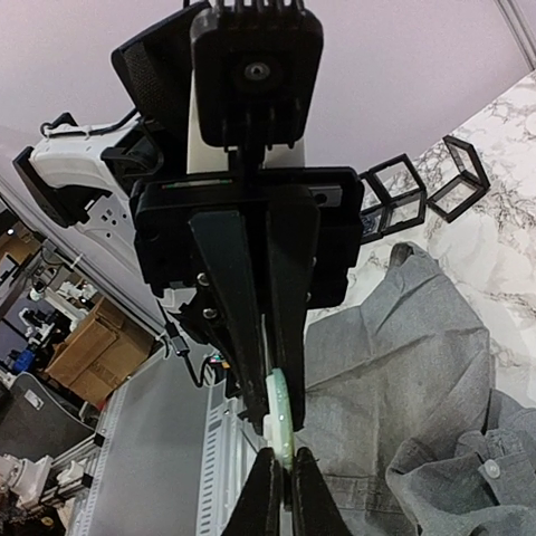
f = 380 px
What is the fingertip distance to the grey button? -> Close to 0.147 m.
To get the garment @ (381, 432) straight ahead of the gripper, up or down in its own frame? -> It's down in the gripper's frame.
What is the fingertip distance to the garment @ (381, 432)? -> Close to 0.248 m.
